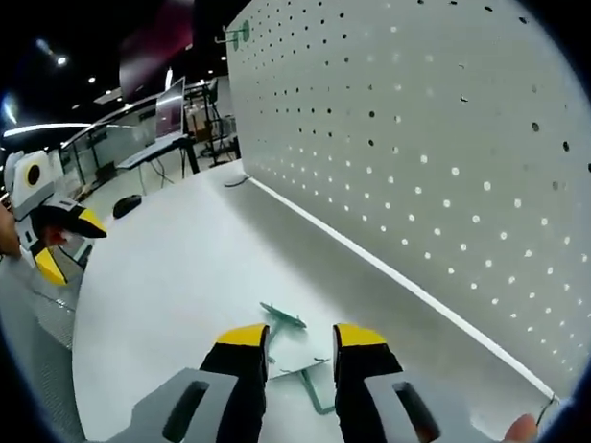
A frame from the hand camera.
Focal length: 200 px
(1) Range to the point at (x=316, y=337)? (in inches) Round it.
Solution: Approximately 6 inches
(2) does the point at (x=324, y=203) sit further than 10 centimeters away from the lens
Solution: Yes
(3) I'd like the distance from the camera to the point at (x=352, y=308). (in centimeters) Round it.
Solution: Approximately 17 centimeters
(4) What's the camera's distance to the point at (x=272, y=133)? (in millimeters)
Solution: Approximately 285 millimeters
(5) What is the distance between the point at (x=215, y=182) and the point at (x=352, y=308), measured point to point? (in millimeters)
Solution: Approximately 429 millimeters
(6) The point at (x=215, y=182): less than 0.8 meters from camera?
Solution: Yes
